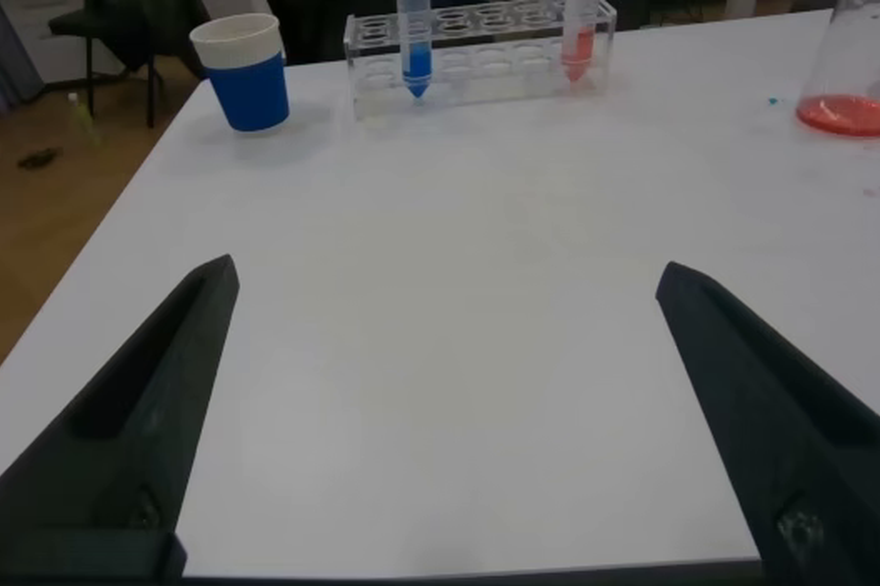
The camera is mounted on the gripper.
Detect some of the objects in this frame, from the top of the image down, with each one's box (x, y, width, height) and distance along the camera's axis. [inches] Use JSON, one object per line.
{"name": "tube with blue liquid", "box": [397, 0, 35, 98], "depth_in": 18.4}
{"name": "clear plastic tube rack", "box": [343, 0, 274, 118], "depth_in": 23.0}
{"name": "tube with red liquid", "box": [562, 0, 36, 83], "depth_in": 18.3}
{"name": "blue and white paper cup", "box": [190, 13, 100, 119], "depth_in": 17.7}

